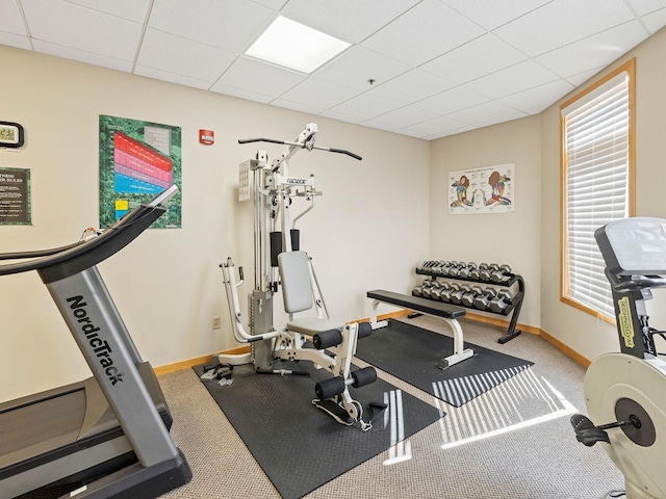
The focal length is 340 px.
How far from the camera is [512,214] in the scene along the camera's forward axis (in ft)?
13.3

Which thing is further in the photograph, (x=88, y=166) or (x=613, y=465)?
(x=88, y=166)

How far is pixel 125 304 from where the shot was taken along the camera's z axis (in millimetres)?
2732

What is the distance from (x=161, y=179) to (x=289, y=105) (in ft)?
4.67

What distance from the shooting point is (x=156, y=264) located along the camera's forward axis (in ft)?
9.37

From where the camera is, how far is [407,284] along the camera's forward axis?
472cm

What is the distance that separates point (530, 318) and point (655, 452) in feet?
9.95

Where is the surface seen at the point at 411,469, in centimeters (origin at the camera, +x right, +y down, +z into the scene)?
(40, 112, 174)

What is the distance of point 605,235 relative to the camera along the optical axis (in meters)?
1.34

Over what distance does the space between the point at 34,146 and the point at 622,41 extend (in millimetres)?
4049

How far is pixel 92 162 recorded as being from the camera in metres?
2.59

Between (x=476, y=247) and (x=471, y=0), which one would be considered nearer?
(x=471, y=0)

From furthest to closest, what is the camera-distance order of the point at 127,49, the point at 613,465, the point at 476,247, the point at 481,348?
the point at 476,247 > the point at 481,348 > the point at 127,49 > the point at 613,465

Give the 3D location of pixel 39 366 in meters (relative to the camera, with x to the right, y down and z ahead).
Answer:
(-2.09, 0.83, 2.43)

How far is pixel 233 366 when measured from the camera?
2.97m

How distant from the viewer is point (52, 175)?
2449 mm

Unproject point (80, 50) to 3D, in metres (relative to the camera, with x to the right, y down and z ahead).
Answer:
(-1.72, -1.36, 2.32)

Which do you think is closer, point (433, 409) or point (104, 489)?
point (104, 489)

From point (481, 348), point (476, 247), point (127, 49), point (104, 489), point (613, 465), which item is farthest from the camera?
point (476, 247)

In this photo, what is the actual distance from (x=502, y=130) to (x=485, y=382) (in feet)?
9.65

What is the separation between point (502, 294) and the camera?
12.2 ft

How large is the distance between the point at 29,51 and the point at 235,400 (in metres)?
2.81

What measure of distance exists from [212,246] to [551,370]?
3139 millimetres
